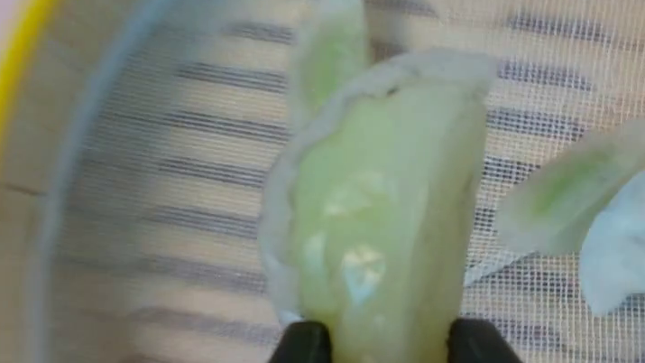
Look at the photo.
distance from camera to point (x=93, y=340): 221 millimetres
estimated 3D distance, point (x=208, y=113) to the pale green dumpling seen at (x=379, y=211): 124 millimetres
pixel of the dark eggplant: can't see any dark eggplant
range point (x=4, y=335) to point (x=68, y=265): 24 millimetres
